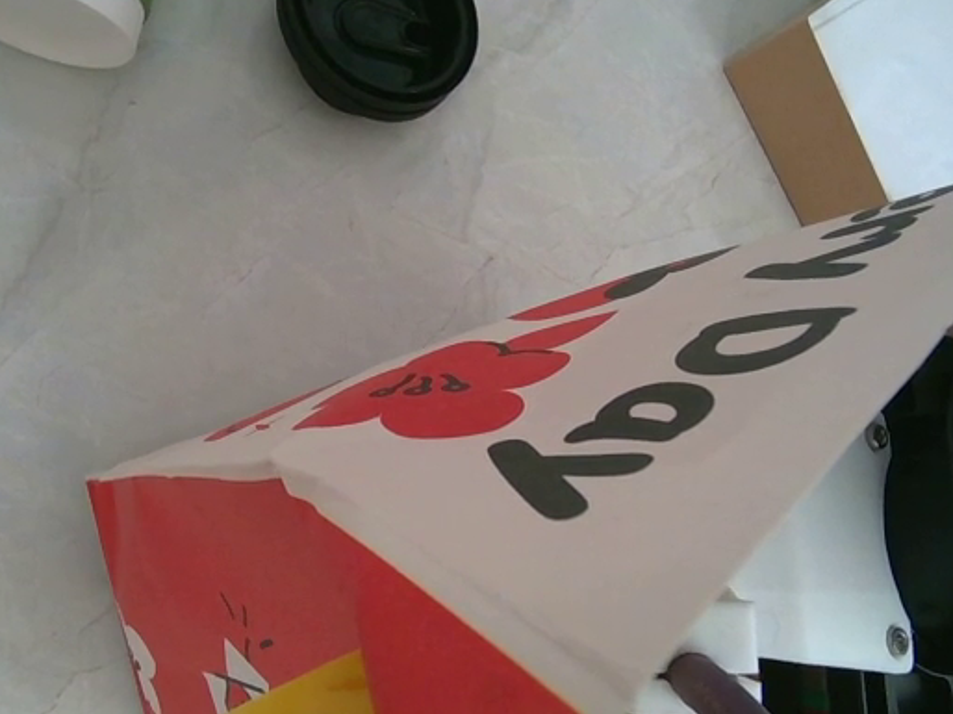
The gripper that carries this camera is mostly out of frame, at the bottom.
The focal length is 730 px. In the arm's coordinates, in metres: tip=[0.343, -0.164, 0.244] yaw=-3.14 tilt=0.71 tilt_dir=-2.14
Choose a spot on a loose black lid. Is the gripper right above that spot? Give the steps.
Loose black lid: pixel (375, 36)
Spot straight below the gripper: (178, 564)
Error right in the image ≈ 0.073 m
Error up in the image ≈ 0.235 m
Image right, in the arm's axes = (cos(yaw), sin(yaw)) = (cos(-3.14), sin(-3.14)) = (-1.000, -0.002)
Image up, in the arm's axes = (-sin(yaw), cos(yaw)) = (0.002, -1.000)
Move = error right × image right + error up × image up = 0.073 × (-1.000, -0.002) + 0.235 × (0.002, -1.000) = (-0.073, -0.235) m
New position = tip + move = (0.343, -0.164) + (-0.073, -0.235) = (0.270, -0.399) m
Distance to move = √((-0.073)² + (-0.235)²) = 0.246 m
Lined up (within 0.02 m)? 0.246 ≥ 0.02, so no
